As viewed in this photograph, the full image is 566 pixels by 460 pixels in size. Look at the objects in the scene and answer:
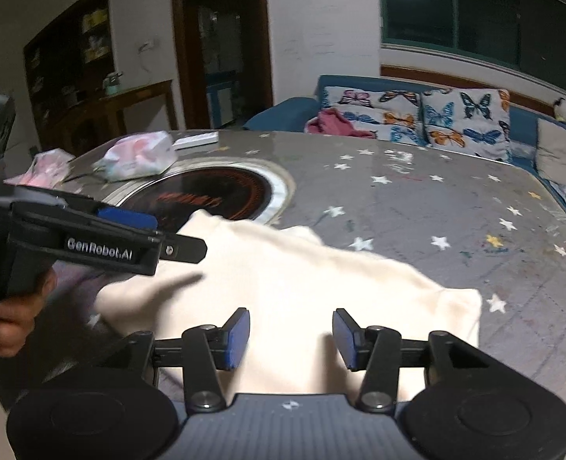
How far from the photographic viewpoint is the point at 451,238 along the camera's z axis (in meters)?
0.28

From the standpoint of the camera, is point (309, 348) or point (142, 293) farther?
point (142, 293)

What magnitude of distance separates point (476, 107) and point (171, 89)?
2.37m

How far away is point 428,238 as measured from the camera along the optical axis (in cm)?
27.7

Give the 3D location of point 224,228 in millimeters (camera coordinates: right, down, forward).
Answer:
(-54, -2, 265)

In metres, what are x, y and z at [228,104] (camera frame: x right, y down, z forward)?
(-0.679, -1.556, 3.312)

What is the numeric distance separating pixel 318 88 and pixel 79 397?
199.1cm

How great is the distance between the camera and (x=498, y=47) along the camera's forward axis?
1.64 meters

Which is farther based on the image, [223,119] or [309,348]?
[223,119]

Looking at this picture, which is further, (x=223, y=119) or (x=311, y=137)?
(x=223, y=119)

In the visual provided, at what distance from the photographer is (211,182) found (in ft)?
1.42

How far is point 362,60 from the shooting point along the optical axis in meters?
1.67

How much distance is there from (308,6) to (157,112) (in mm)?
1622

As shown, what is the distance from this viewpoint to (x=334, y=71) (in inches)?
70.02

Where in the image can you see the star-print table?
(428,208)

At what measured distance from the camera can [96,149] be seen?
71.7 cm

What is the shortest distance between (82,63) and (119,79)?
3.355 feet

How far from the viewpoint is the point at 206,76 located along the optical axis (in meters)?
2.66

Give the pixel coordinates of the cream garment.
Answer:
(291, 275)
